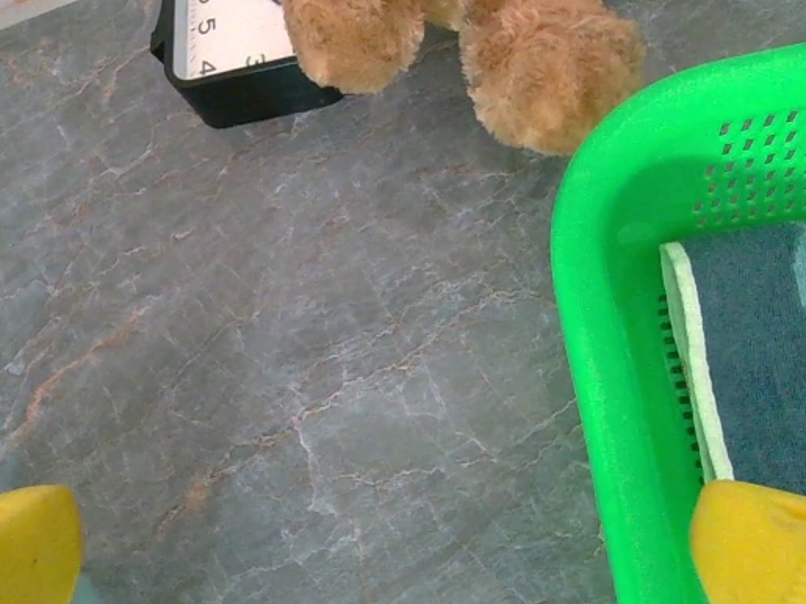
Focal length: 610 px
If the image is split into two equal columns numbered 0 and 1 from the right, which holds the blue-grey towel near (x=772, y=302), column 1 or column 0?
column 0
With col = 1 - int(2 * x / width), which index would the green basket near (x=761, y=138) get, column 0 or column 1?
column 0
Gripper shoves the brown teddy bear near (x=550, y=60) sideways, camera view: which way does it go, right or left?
right
